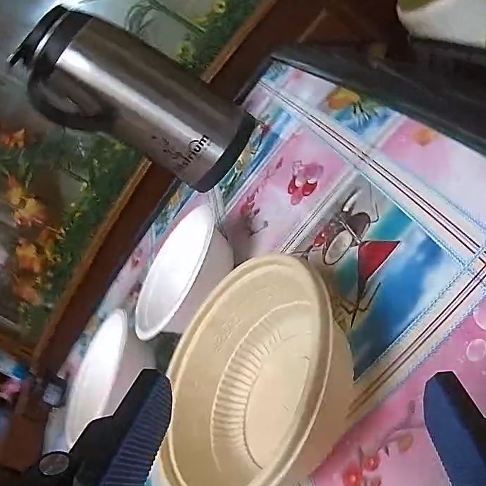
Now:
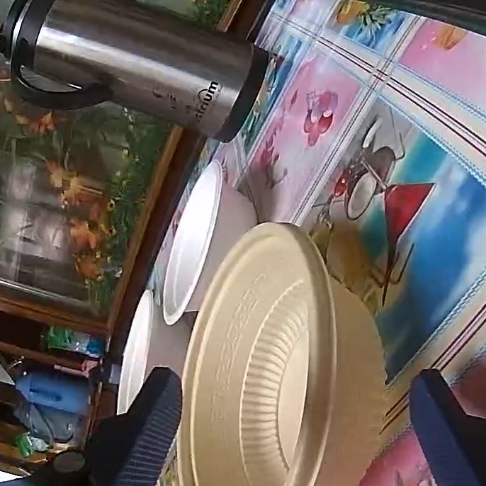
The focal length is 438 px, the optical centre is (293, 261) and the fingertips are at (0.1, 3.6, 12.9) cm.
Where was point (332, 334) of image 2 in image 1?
[329, 341]
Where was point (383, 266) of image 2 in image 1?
[353, 299]
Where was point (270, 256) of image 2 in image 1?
[265, 281]
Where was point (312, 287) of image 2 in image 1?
[317, 305]
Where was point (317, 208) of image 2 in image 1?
[297, 254]
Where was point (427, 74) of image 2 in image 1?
[402, 161]
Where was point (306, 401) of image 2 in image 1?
[303, 392]
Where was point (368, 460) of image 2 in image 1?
[334, 441]
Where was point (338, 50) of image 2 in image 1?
[327, 130]
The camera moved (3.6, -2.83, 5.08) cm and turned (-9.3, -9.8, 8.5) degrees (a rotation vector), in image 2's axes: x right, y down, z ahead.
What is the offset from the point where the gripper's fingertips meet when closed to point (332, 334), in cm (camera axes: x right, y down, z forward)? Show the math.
In image 1: (329, 341)
Lens distortion: small
Without the rotation = (329, 341) rotated by (9.3, 9.8, -8.5) degrees = (411, 259)
Parallax in x = 411 - 332 = 79 px
Pixels from centre = 411 - 293 = 118 px
Depth = (focal length · move right - pixels from centre · move ahead) / parallax = (438 · 3.6 - 118 · 5.08) / 79 = (1576.8 - 599.44) / 79 = 977.36 / 79 = 12.4 cm
Right of the camera = (x - centre x) · depth / focal length = (332 - 293) · 12.4 / 438 = 1.1 cm
Down from the camera = (y - centre y) · depth / focal length = (334 - 261) · 12.4 / 438 = 2.1 cm
From the fingertips = (right, down, depth) - fingertips = (1.1, 2.1, 12.4) - (0.1, 3.6, 12.9) = (1.0, -1.5, -0.5) cm
Would closing now pinch that exact spot? maybe
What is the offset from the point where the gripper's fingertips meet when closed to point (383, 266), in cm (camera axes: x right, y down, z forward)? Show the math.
In image 1: (353, 299)
Lens distortion: small
Without the rotation = (353, 299) rotated by (9.3, 9.8, -8.5) degrees = (432, 213)
Parallax in y = 213 - 266 = -53 px
Pixels from centre = 213 - 261 = -48 px
Depth = (focal length · move down - pixels from centre · move ahead) / parallax = (438 · (-2.83) - (-48) · 5.08) / (-53) = (-1239.54 - (-243.84)) / (-53) = -995.7 / (-53) = 18.8 cm
Right of the camera = (x - centre x) · depth / focal length = (383 - 293) · 18.8 / 438 = 3.9 cm
Down from the camera = (y - centre y) · depth / focal length = (266 - 261) · 18.8 / 438 = 0.2 cm
From the fingertips = (right, down, depth) - fingertips = (3.9, 0.2, 18.8) - (0.1, 3.6, 12.9) = (3.8, -3.4, 5.9) cm
Would closing now pinch that exact spot? no
